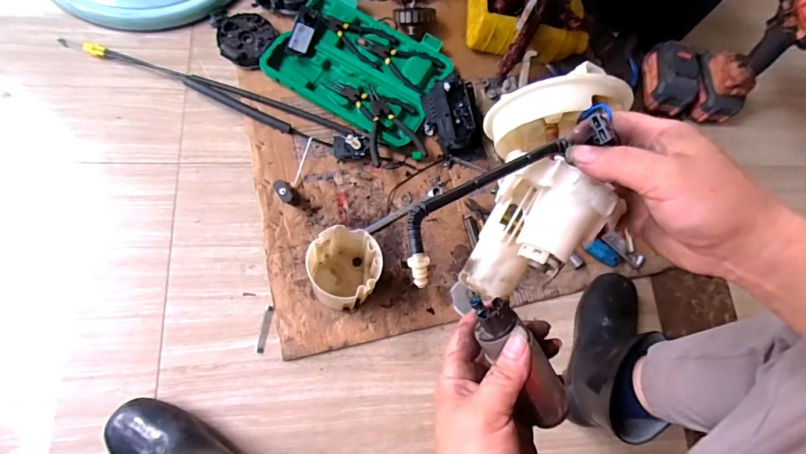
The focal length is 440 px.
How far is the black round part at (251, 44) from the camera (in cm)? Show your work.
Edges: (220, 23), (265, 50)
Actual size ≈ 9.4 cm
Apparent size = sqrt((265 - 220)^2 + (50 - 23)^2) = 52 px
Depth = focal length * actual size / apparent size = 440 * 9.4 / 52 = 79.5 cm
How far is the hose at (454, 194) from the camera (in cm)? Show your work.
Edges: (414, 284), (564, 141)
Actual size ≈ 14.1 cm
Apparent size = sqrt((564 - 414)^2 + (284 - 141)^2) = 207 px
Depth = focal length * actual size / apparent size = 440 * 14.1 / 207 = 30.0 cm
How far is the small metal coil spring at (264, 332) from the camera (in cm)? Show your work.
Edges: (270, 305), (258, 353)
Actual size ≈ 7.5 cm
Apparent size = sqrt((270 - 258)^2 + (353 - 305)^2) = 49 px
Depth = focal length * actual size / apparent size = 440 * 7.5 / 49 = 67.3 cm
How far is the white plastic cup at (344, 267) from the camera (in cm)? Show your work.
Edges: (340, 224), (340, 310)
Actual size ≈ 12.5 cm
Apparent size = 310 - 224 = 86 px
Depth = focal length * actual size / apparent size = 440 * 12.5 / 86 = 64.0 cm
